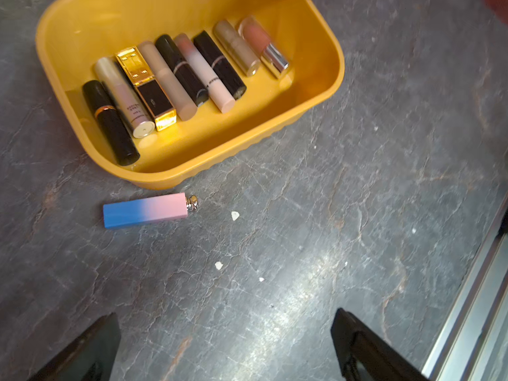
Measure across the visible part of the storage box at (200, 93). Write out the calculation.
Physical size ≈ 22.2 cm
Edge pixels: (55, 93), (332, 93)
Size in pixels = 332 − 55 = 277 px
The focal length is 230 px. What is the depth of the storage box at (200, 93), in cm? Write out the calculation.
Depth = focal length × physical size / size in pixels = 230 × 22.2 / 277 = 18.4 cm
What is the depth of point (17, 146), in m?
0.207
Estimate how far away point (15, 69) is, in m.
0.223
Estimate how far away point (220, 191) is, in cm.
23.4
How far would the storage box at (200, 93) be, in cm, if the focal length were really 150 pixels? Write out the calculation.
Depth = focal length × physical size / size in pixels = 150 × 22.2 / 277 = 12.0 cm
